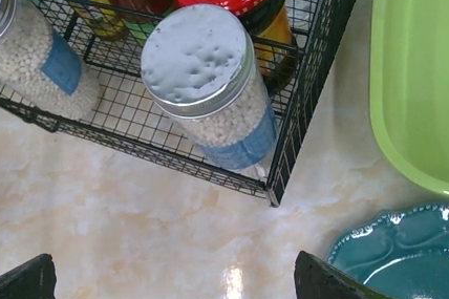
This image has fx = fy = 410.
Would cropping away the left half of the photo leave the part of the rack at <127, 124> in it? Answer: No.
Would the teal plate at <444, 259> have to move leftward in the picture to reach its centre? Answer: Yes.
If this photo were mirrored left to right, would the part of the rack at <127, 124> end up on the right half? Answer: Yes.
